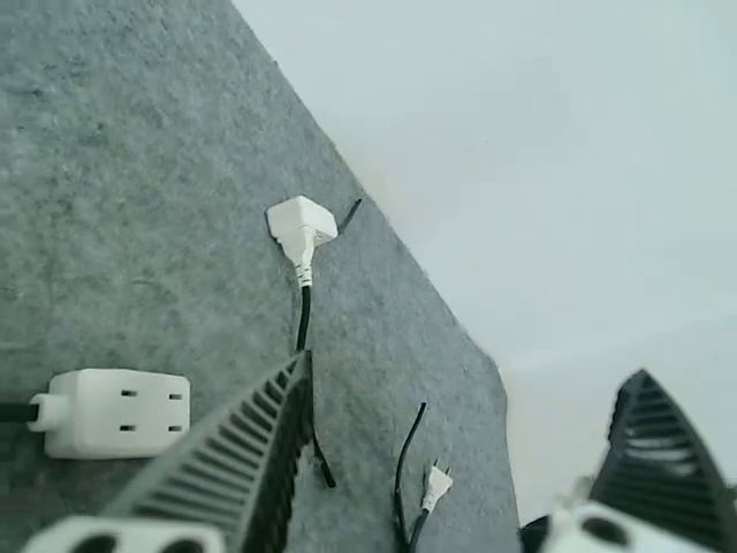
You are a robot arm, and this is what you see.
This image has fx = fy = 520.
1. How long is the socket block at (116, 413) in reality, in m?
0.054
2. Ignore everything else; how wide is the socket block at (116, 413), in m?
0.029
